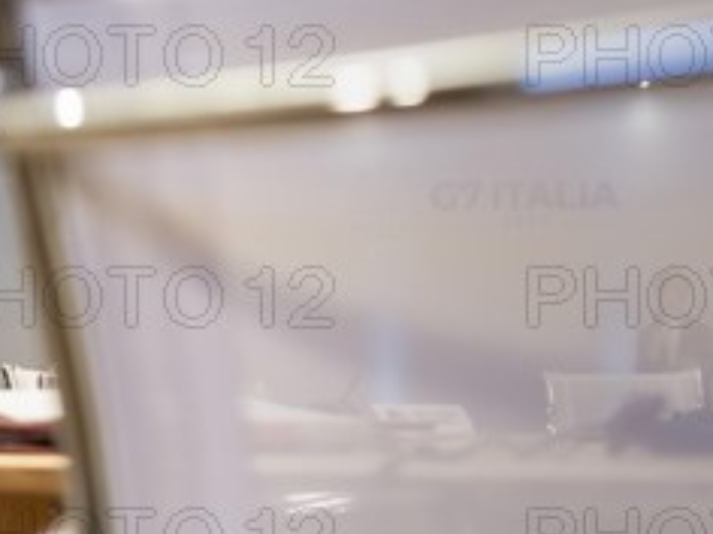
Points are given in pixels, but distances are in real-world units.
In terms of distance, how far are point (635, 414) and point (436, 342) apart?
8 cm

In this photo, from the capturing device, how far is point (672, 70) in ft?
1.96

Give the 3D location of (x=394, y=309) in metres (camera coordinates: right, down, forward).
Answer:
(0.01, 0.02, 0.67)

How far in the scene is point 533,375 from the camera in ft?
2.16

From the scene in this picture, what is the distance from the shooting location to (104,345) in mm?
783

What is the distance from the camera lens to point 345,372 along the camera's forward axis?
2.25 feet

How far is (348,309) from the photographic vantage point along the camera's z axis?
68cm

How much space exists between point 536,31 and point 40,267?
28 centimetres

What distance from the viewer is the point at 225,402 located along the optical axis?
0.74 m

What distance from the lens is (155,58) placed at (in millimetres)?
686

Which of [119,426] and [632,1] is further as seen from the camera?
[119,426]

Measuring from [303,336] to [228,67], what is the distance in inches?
4.3

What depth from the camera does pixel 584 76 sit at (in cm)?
61

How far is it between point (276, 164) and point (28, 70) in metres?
0.12

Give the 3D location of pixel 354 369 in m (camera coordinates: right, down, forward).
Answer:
(0.00, 0.04, 0.68)

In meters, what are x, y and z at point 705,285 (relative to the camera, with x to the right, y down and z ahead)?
(0.12, 0.01, 0.63)

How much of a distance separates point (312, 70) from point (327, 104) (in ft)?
0.05

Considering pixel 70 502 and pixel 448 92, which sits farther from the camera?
pixel 70 502

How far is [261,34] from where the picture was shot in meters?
0.65

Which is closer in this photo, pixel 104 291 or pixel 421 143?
pixel 421 143

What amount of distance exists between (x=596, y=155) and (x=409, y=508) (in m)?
0.16
